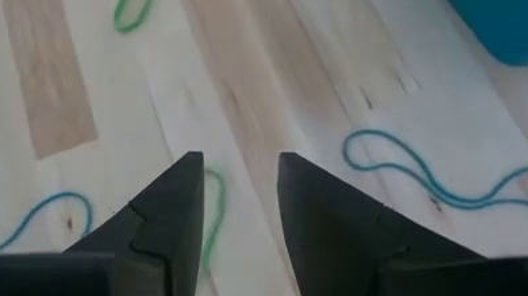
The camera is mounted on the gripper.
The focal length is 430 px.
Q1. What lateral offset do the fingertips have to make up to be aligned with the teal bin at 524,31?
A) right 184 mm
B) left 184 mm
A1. A)

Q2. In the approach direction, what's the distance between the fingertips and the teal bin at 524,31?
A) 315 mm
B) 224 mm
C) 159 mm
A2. C)

